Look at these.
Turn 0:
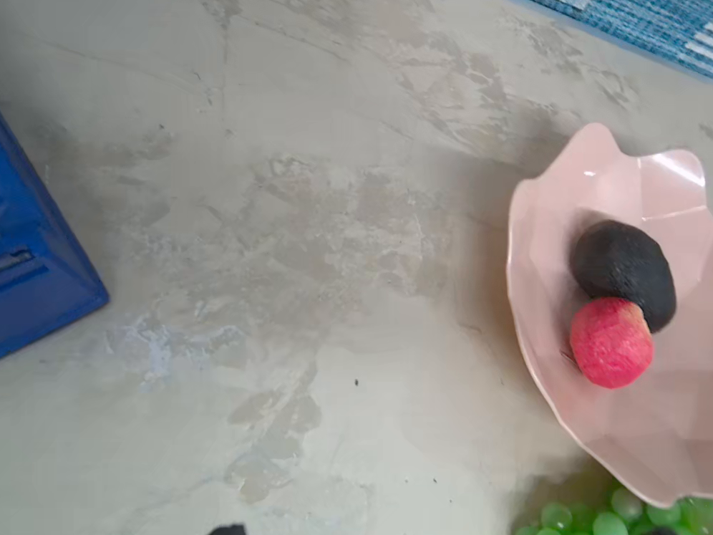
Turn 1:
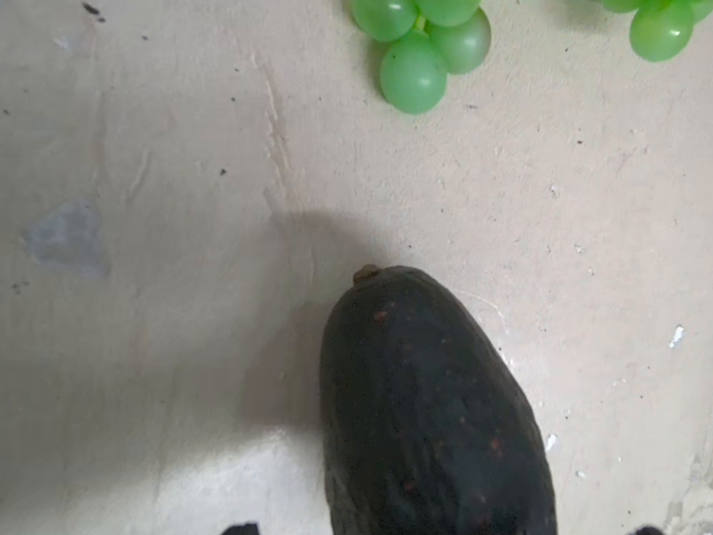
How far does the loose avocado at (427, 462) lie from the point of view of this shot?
10.3 cm
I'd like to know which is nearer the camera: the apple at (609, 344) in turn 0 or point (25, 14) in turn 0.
the apple at (609, 344) in turn 0
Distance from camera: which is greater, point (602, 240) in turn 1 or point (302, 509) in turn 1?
point (602, 240) in turn 1
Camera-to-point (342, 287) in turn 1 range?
14.6 cm
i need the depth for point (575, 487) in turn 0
29.6 cm
